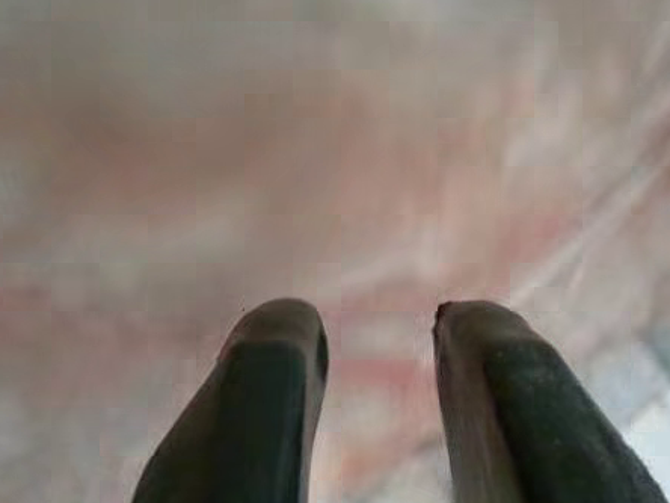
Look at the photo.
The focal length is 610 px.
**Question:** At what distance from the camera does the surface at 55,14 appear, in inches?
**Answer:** 3.5 inches

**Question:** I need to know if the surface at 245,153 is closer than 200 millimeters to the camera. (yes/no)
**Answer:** yes

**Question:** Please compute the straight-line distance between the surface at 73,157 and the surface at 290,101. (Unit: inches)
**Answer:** 1.7 inches

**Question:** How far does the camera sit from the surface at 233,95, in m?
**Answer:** 0.119 meters

